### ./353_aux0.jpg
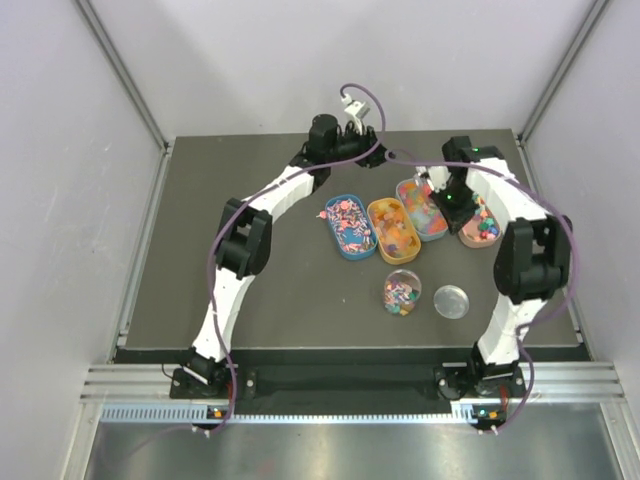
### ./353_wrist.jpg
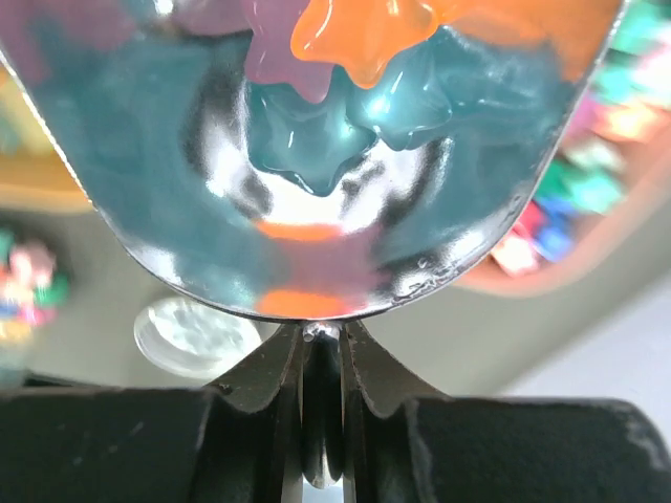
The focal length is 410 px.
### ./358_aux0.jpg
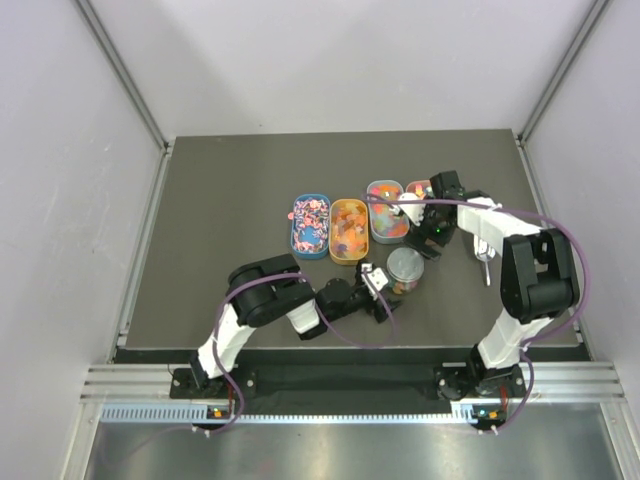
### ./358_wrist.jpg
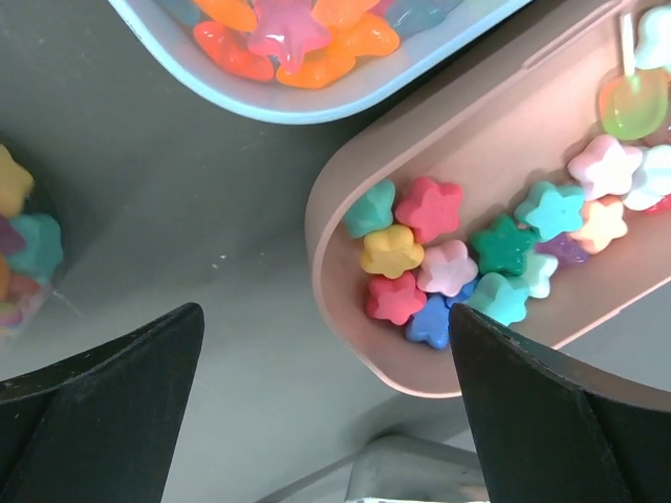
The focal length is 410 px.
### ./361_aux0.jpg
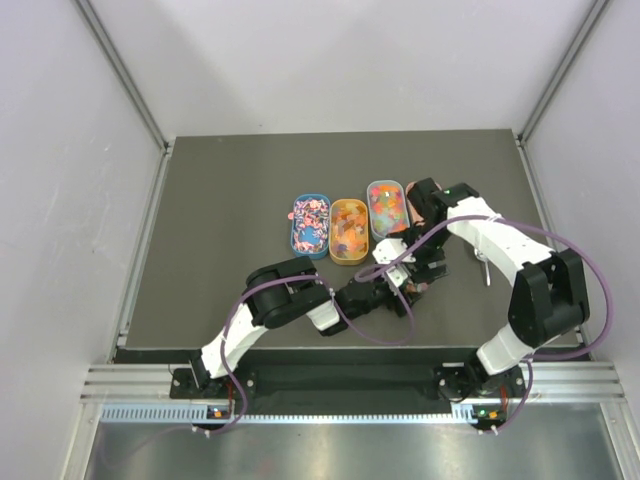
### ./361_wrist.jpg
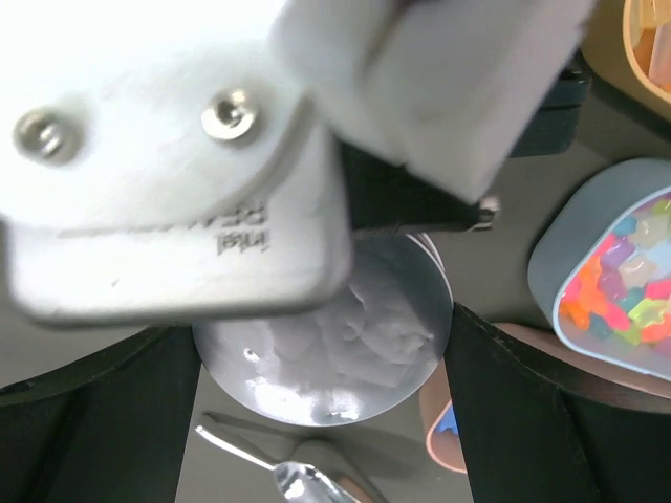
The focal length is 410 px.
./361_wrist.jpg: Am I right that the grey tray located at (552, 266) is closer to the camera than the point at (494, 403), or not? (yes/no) No
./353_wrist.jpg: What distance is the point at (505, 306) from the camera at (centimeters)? 30.3 centimetres
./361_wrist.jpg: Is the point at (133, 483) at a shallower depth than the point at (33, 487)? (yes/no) No
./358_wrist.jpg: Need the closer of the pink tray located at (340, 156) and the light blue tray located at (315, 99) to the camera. The light blue tray
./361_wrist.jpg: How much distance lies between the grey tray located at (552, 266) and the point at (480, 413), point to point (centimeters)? 12.9 centimetres
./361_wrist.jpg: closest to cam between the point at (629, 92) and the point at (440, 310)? The point at (440, 310)
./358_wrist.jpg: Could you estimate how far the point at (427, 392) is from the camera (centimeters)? 15.2 centimetres
